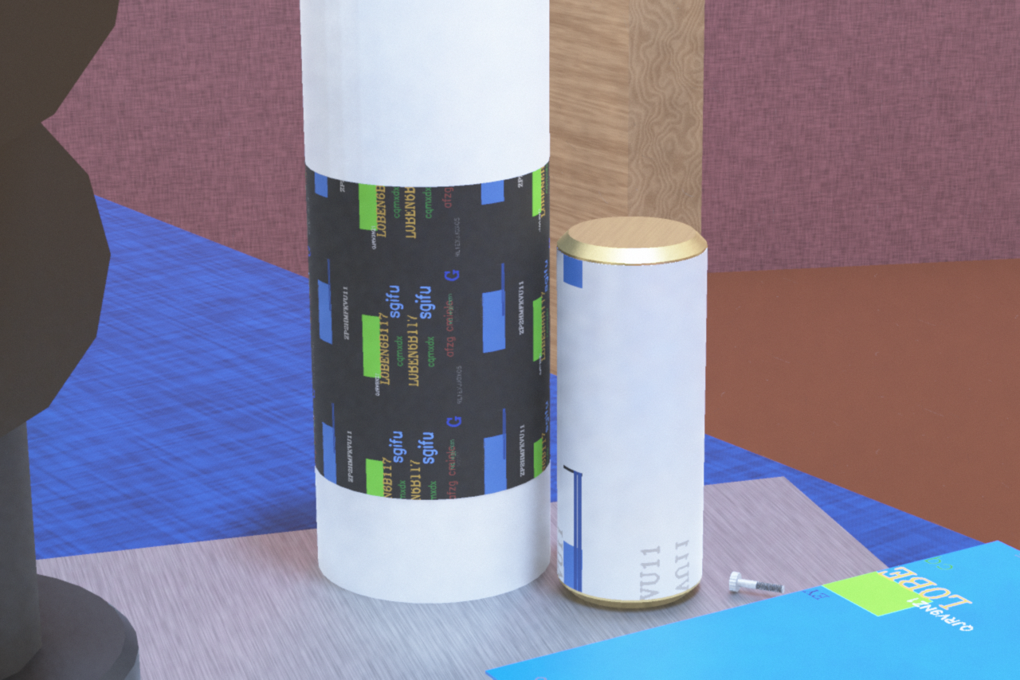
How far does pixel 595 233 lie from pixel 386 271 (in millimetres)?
75

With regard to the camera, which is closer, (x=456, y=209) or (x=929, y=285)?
(x=456, y=209)

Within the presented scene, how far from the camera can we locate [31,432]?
3.569ft

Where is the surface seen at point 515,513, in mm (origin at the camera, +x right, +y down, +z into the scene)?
(2, 63, 901)

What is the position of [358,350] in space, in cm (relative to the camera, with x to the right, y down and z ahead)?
(-5.4, 0.4, 87.7)

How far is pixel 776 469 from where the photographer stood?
1.04m

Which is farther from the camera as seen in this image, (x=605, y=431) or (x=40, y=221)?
(x=605, y=431)

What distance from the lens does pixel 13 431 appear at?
747 mm

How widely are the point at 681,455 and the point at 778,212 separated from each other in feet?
8.96

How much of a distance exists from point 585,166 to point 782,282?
121.6 cm

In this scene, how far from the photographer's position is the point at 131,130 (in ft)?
11.19

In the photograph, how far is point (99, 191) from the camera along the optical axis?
3428 mm

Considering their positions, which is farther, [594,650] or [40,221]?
[594,650]

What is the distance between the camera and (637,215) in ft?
7.67

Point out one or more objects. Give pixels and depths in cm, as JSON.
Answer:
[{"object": "can", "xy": [630, 410], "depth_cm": 86.6}]

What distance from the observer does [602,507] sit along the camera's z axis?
879 millimetres

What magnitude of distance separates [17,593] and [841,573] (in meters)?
0.32

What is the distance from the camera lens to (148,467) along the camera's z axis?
1.04 metres
